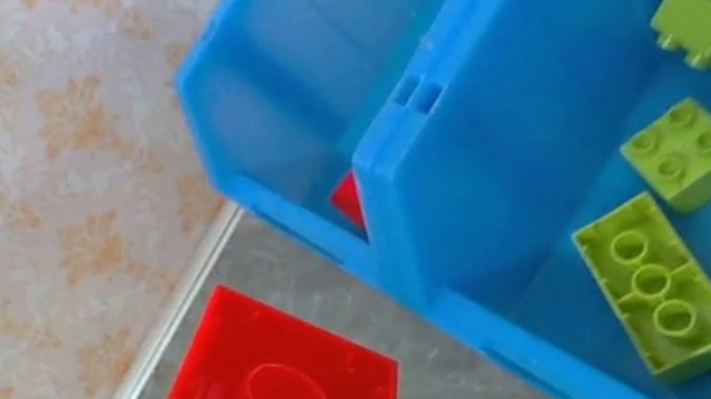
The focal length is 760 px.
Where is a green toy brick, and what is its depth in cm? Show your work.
Location: (683, 328)
Opposite edges: (614, 211), (708, 368)
Size in the image = sqrt((708 - 614)**2 + (368 - 211)**2) = 183 px
Physical size ~ 6.6 cm
Distance = focal length * physical size / size in the image = 760 * 6.6 / 183 = 27.4 cm
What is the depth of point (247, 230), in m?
0.471
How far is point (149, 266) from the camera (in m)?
0.556
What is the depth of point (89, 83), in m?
0.486
